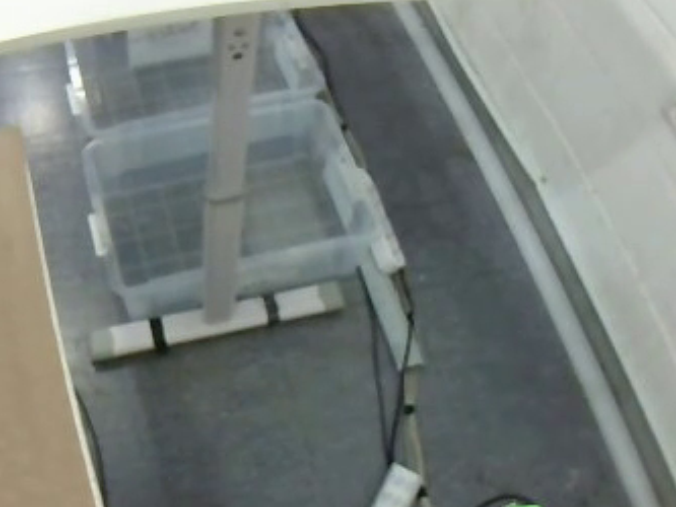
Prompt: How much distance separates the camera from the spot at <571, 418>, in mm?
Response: 1431

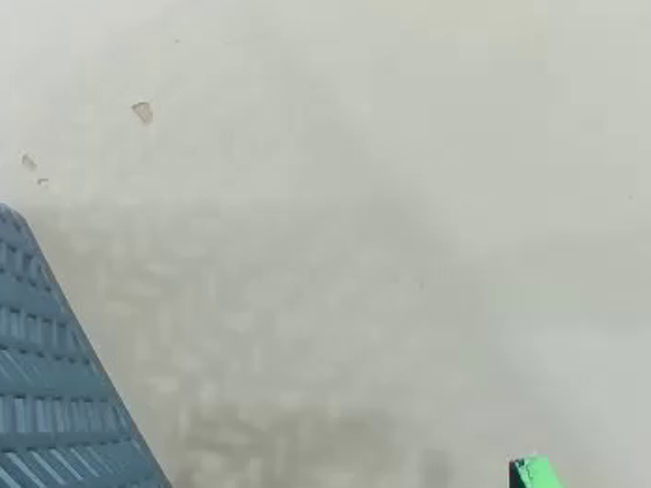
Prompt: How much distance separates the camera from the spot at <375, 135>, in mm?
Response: 269

